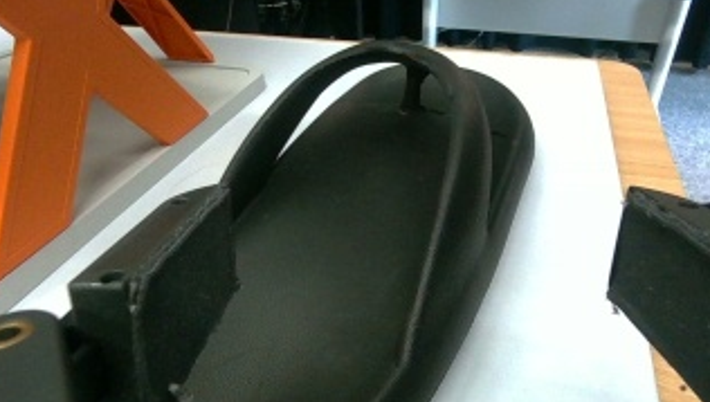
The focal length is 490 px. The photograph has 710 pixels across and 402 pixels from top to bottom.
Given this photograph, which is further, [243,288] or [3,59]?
[3,59]

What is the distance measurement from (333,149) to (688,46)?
7.346ft

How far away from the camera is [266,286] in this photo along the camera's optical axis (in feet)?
0.560

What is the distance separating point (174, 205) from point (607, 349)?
14.8 cm

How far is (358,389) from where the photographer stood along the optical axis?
0.134 m

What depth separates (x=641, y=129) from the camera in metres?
0.324

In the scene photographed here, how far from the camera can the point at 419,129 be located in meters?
0.257

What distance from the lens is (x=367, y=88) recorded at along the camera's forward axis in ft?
0.974

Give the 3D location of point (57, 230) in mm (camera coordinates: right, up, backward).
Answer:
(-122, -12, -205)

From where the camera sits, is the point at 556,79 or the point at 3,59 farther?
the point at 3,59

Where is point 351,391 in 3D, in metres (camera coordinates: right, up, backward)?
(-0.001, -0.052, -0.133)

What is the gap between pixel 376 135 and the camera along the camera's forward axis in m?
0.252

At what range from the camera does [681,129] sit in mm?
1546

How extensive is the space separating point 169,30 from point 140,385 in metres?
0.349

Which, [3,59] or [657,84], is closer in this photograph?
[3,59]

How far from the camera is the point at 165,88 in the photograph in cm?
25.4

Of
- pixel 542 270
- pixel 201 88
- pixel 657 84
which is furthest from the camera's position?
pixel 657 84

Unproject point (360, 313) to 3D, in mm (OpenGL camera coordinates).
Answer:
(2, -36, -157)

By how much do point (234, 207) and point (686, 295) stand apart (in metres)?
0.166

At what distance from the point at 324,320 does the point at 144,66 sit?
6.31 inches

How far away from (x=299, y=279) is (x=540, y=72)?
10.54 inches

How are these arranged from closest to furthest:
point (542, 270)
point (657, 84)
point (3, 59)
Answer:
point (542, 270)
point (3, 59)
point (657, 84)

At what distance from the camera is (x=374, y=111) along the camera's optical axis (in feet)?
0.901
